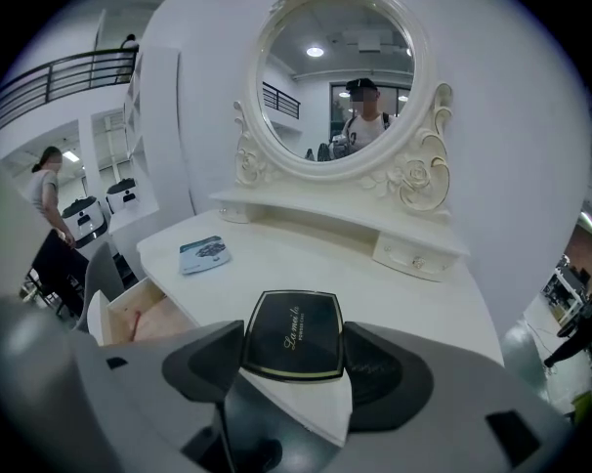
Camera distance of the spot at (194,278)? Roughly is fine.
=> About 25 cm.
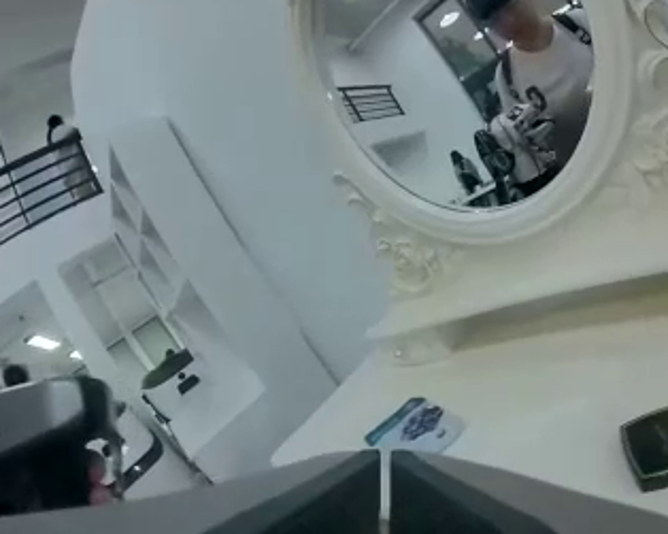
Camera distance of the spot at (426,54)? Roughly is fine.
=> About 47 cm.
